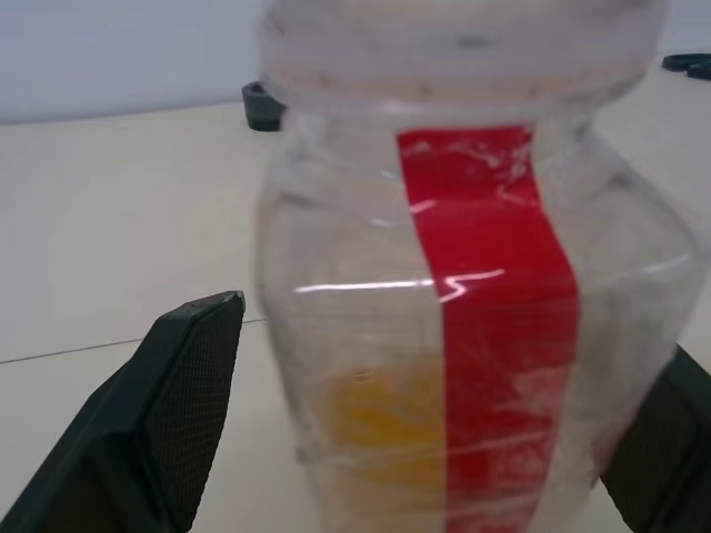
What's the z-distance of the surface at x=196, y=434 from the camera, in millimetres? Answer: Approx. 70 millimetres
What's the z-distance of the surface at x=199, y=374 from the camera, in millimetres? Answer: Approx. 73 millimetres
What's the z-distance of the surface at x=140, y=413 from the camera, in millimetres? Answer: Approx. 58 millimetres
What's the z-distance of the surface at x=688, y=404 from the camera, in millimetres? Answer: Approx. 63 millimetres
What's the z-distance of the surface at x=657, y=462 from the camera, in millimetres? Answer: Approx. 68 millimetres
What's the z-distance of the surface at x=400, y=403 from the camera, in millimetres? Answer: Approx. 83 millimetres
